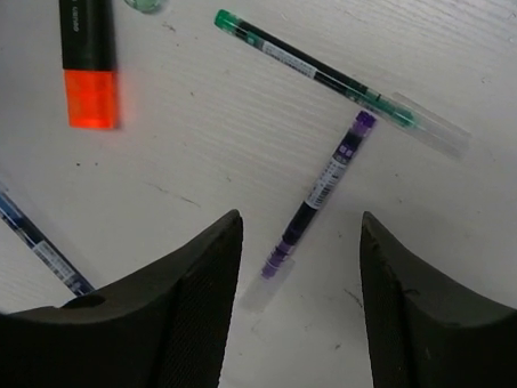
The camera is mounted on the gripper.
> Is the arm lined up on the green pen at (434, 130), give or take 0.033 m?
no
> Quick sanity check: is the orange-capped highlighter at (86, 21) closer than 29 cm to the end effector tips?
yes
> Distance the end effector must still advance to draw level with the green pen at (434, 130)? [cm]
7.9 cm
